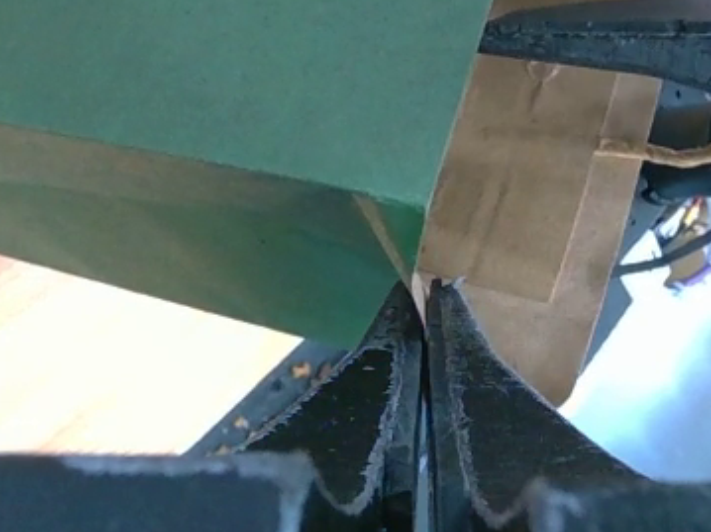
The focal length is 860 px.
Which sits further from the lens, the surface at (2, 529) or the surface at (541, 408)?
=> surface at (541, 408)
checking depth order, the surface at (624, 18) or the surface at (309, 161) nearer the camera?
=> surface at (309, 161)
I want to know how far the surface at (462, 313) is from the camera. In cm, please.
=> 12.5
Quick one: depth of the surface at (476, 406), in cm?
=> 9.1
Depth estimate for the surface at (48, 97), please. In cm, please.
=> 11.9
